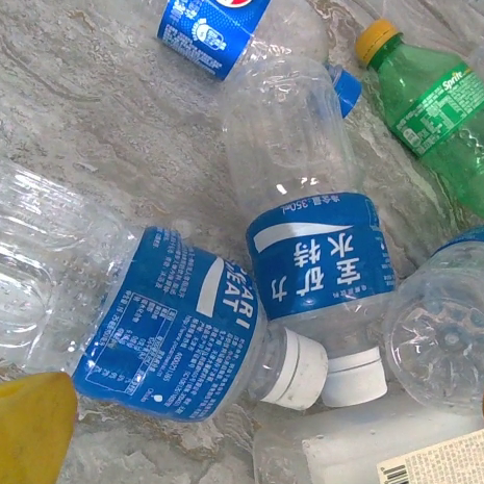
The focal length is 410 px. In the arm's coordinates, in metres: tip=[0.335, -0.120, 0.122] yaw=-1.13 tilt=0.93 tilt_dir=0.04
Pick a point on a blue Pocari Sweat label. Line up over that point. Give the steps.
Blue Pocari Sweat label: pixel (166, 353)
Going straight down, the gripper lands at: (210, 396)
Error right in the picture ≈ -0.016 m
Error up in the picture ≈ 0.012 m
Picture right, in the arm's axes = (cos(yaw), sin(yaw)) = (cos(-1.13), sin(-1.13)) = (0.427, -0.904)
Picture up, in the arm's axes = (-sin(yaw), cos(yaw)) = (0.904, 0.427)
Move = error right × picture right + error up × picture up = -0.016 × (0.427, -0.904) + 0.012 × (0.904, 0.427) = (0.004, 0.020) m
New position = tip + move = (0.335, -0.120) + (0.004, 0.020) = (0.339, -0.100) m
Length of the move = √(0.004² + 0.020²) = 0.02040 m
Lined up to begin with (within 0.02 m)? 0.02040 ≥ 0.02, so no
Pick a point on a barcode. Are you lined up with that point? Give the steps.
Barcode: pixel (395, 473)
Going straight down, the gripper lands at: (210, 396)
Error right in the picture ≈ 0.074 m
Error up in the picture ≈ -0.027 m
Picture right, in the arm's axes = (cos(yaw), sin(yaw)) = (cos(-1.13), sin(-1.13)) = (0.427, -0.904)
Picture up, in the arm's axes = (-sin(yaw), cos(yaw)) = (0.904, 0.427)
Move = error right × picture right + error up × picture up = 0.074 × (0.427, -0.904) + (-0.027) × (0.904, 0.427) = (0.007, -0.078) m
New position = tip + move = (0.335, -0.120) + (0.007, -0.078) = (0.342, -0.198) m
Length of the move = √(0.007² + (-0.078)²) = 0.078 m
Lined up (within 0.02 m)? 0.078 ≥ 0.02, so no
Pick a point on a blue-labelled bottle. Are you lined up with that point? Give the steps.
Blue-labelled bottle: pixel (313, 236)
Going straight down, the gripper lands at: (210, 396)
Error right in the picture ≈ 0.039 m
Error up in the picture ≈ 0.062 m
Picture right, in the arm's axes = (cos(yaw), sin(yaw)) = (cos(-1.13), sin(-1.13)) = (0.427, -0.904)
Picture up, in the arm's axes = (-sin(yaw), cos(yaw)) = (0.904, 0.427)
Move = error right × picture right + error up × picture up = 0.039 × (0.427, -0.904) + 0.062 × (0.904, 0.427) = (0.073, -0.009) m
New position = tip + move = (0.335, -0.120) + (0.073, -0.009) = (0.408, -0.129) m
Length of the move = √(0.073² + (-0.009)²) = 0.074 m
Lined up (within 0.02 m)? 0.074 ≥ 0.02, so no
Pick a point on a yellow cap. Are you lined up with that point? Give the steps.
Yellow cap: pixel (378, 33)
Going straight down, the gripper lands at: (210, 396)
Error right in the picture ≈ 0.111 m
Error up in the picture ≈ 0.233 m
Picture right, in the arm's axes = (cos(yaw), sin(yaw)) = (cos(-1.13), sin(-1.13)) = (0.427, -0.904)
Picture up, in the arm's axes = (-sin(yaw), cos(yaw)) = (0.904, 0.427)
Move = error right × picture right + error up × picture up = 0.111 × (0.427, -0.904) + 0.233 × (0.904, 0.427) = (0.258, -0.001) m
New position = tip + move = (0.335, -0.120) + (0.258, -0.001) = (0.593, -0.121) m
Length of the move = √(0.258² + (-0.001)²) = 0.258 m
Lined up (within 0.02 m)? 0.258 ≥ 0.02, so no
